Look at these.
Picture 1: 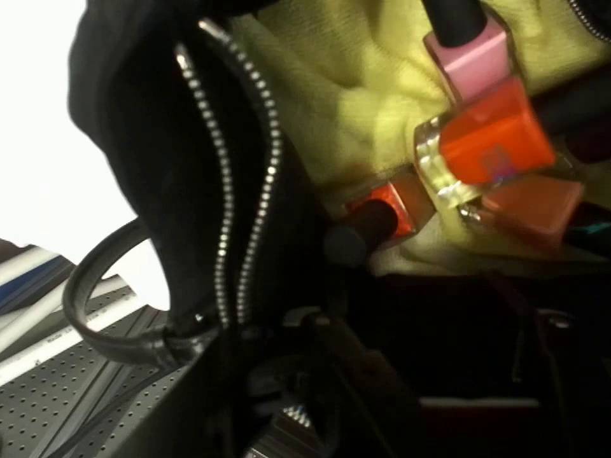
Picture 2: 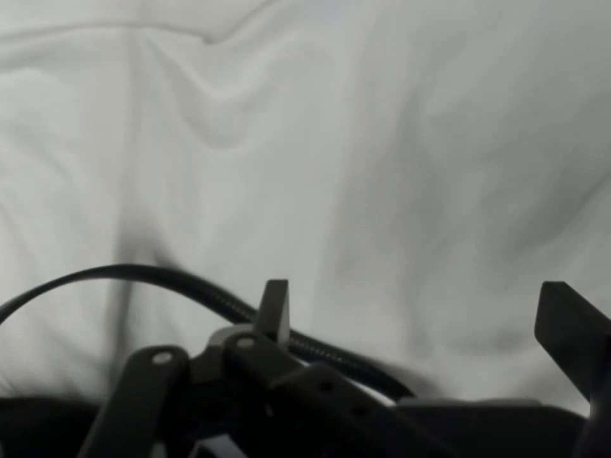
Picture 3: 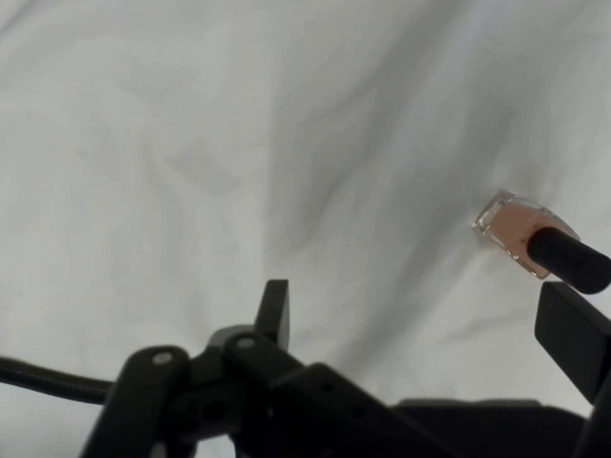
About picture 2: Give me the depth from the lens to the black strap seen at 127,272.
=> 26.4cm.
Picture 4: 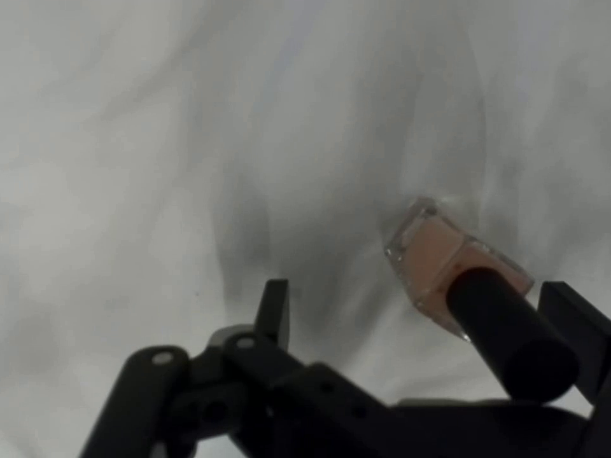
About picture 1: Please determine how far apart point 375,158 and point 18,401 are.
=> 85.3cm.
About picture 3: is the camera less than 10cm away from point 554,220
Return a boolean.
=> False
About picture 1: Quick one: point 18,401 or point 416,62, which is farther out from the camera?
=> Point 18,401.
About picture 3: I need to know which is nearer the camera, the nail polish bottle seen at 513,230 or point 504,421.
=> Point 504,421.
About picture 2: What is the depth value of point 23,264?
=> 29.3cm.
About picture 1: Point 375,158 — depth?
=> 19.7cm.
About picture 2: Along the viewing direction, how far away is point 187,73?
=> 24.1cm.
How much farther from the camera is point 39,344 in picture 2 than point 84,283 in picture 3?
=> 5.1cm.
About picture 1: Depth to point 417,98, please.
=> 19.0cm.
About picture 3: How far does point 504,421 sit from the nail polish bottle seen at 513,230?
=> 15.1cm.
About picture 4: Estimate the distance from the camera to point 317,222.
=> 16.8cm.
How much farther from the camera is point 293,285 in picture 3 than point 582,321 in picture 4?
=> 12.8cm.
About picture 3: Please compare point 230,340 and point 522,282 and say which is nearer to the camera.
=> Point 230,340.
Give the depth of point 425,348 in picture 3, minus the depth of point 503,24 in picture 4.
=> 12.2cm.
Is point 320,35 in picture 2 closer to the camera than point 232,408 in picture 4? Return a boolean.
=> False
